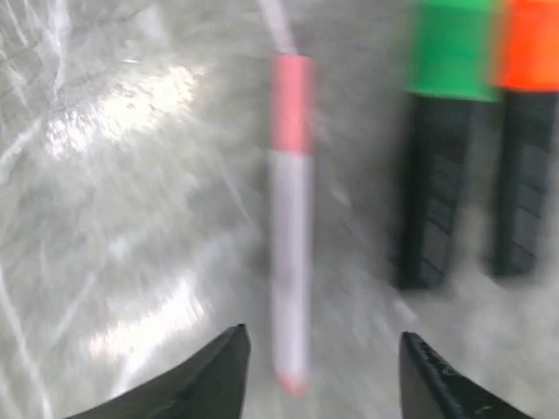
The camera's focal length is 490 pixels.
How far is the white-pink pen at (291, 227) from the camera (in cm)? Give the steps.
Physical size ≈ 12.8 cm
Edges: (291, 54), (291, 393)
Size in pixels = 393 - 54 = 339 px
Distance = focal length * physical size / size in pixels = 490 * 12.8 / 339 = 18.5 cm
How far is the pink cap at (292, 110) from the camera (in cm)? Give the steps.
Physical size ≈ 3.0 cm
Edges: (292, 151), (293, 55)
Size in pixels = sqrt((293 - 292)^2 + (151 - 55)^2) = 96 px
Distance = focal length * physical size / size in pixels = 490 * 3.0 / 96 = 15.3 cm
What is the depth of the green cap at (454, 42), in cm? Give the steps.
Physical size ≈ 2.6 cm
Edges: (414, 39), (492, 45)
Size in pixels = sqrt((492 - 414)^2 + (45 - 39)^2) = 78 px
Distance = focal length * physical size / size in pixels = 490 * 2.6 / 78 = 16.3 cm
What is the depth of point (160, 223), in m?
0.173
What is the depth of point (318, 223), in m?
0.183
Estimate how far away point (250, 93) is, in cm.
16.4
